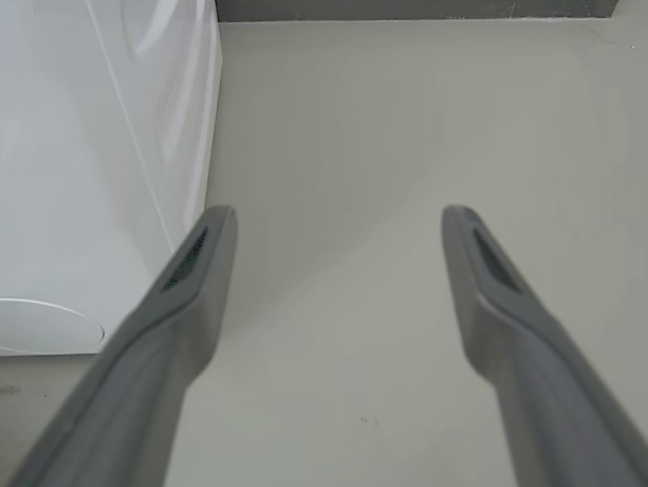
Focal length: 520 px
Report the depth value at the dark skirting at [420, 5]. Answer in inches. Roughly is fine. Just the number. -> 33
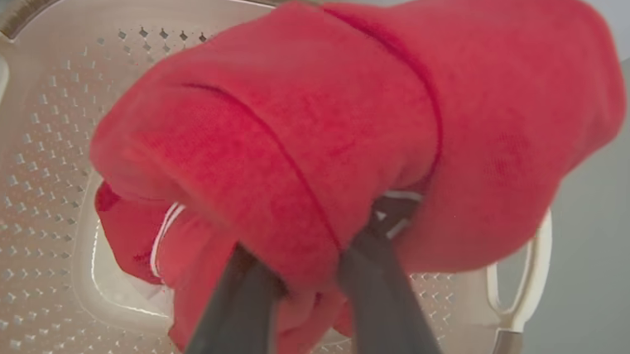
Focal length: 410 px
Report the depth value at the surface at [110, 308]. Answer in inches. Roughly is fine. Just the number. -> 12
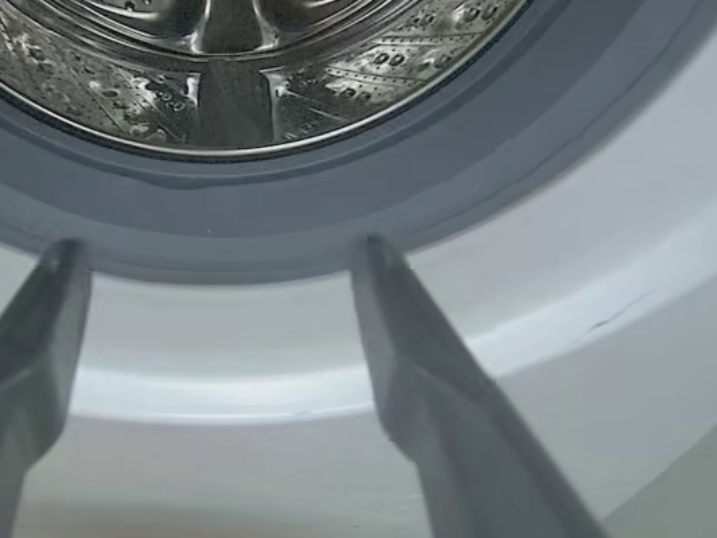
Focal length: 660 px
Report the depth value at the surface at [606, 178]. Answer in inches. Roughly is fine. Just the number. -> 11
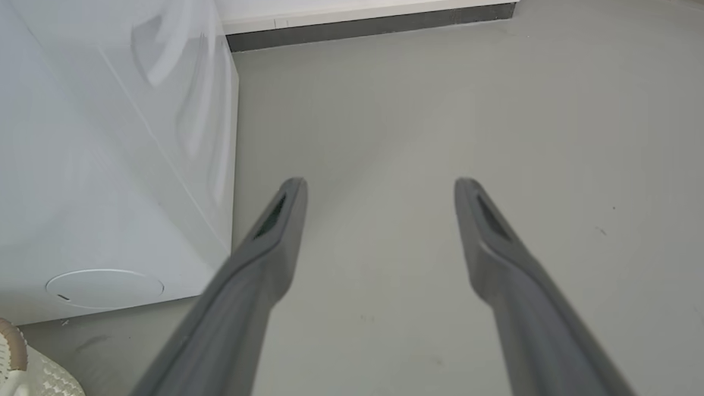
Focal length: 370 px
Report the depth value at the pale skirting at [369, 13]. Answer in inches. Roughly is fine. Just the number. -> 32
